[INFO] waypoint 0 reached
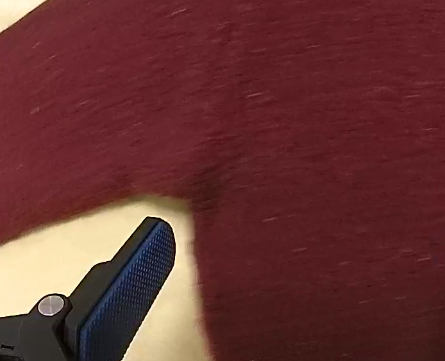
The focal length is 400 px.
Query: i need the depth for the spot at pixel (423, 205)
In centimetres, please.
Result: 15.8 centimeters
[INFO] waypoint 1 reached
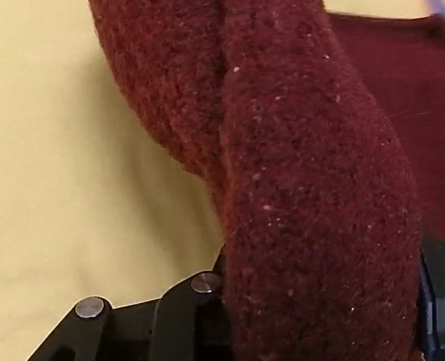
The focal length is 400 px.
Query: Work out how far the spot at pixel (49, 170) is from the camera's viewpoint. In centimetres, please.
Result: 24.3 centimeters
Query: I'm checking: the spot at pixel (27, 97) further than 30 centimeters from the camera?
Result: Nope
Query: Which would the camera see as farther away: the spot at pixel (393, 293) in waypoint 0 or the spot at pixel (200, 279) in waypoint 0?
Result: The spot at pixel (200, 279) in waypoint 0
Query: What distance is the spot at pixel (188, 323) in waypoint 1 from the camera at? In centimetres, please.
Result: 7.4 centimeters
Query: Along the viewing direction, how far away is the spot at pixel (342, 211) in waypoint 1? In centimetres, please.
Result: 7.2 centimeters
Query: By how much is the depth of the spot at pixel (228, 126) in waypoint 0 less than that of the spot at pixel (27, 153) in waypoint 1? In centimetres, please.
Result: 5.5 centimeters
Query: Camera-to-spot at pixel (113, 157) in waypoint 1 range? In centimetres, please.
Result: 24.9 centimeters
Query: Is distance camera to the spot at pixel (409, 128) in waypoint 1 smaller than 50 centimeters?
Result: Yep
